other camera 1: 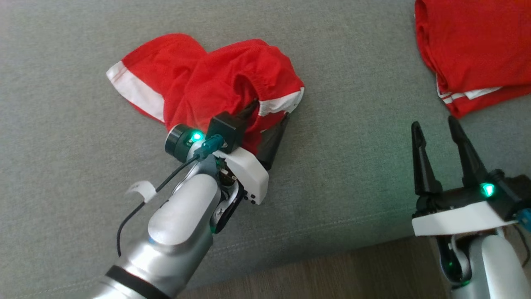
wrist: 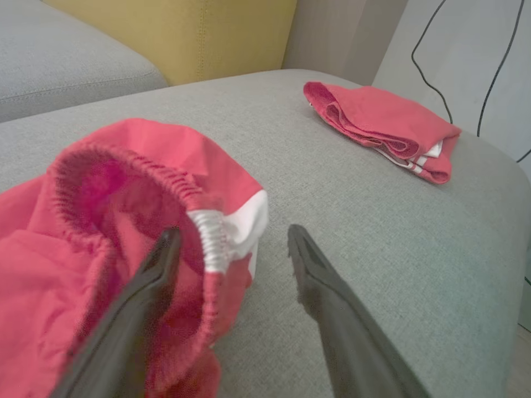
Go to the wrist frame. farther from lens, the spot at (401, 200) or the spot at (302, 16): The spot at (302, 16).
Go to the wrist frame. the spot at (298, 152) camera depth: 290 millimetres.
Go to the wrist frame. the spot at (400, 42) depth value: 807 millimetres.
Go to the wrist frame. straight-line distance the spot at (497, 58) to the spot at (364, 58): 314 millimetres.
